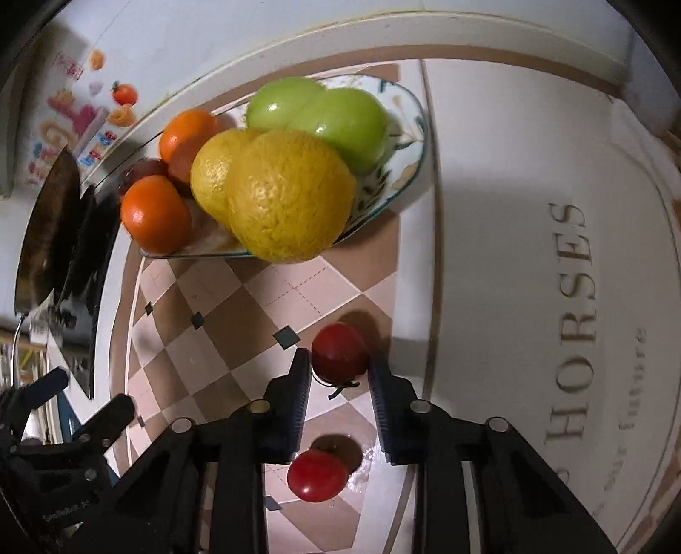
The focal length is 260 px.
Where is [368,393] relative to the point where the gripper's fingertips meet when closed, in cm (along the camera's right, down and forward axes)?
(1.5, 1.8, 0.2)

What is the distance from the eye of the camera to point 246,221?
0.293ft

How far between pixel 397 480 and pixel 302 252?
0.127 metres

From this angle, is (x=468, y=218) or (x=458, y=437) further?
(x=468, y=218)

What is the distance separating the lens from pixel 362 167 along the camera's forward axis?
130 mm

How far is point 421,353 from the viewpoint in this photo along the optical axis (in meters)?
0.127

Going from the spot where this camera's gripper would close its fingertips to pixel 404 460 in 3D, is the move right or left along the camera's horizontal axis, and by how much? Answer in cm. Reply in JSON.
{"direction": "right", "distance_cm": 1.9}

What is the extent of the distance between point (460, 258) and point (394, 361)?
2.57 inches

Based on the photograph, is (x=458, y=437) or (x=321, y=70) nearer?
(x=458, y=437)

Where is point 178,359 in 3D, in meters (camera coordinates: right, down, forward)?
(-0.131, 0.057, 0.181)

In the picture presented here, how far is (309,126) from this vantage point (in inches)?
4.54

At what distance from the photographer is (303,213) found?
0.089 metres

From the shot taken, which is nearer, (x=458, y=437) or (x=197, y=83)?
(x=458, y=437)

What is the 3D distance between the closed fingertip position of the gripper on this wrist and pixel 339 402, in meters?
0.026

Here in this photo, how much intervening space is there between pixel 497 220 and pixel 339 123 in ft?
0.332

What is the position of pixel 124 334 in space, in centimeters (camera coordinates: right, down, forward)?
(-24.1, 5.1, 22.1)

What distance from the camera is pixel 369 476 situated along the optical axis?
11.9 centimetres

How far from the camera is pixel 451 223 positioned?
0.449 ft

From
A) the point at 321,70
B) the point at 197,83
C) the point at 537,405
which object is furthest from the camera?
the point at 197,83

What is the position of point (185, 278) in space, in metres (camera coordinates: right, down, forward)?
(-0.131, -0.010, 0.197)

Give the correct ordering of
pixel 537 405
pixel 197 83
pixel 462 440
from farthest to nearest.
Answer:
pixel 197 83
pixel 537 405
pixel 462 440

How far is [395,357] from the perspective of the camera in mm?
131

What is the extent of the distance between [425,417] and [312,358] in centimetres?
6.2

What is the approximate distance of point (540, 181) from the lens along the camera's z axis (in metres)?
0.121

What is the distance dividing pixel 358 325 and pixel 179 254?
5.49 inches

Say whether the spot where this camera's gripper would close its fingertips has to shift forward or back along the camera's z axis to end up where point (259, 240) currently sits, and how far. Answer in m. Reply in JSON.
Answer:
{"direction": "back", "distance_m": 0.036}

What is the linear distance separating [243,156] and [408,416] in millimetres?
110
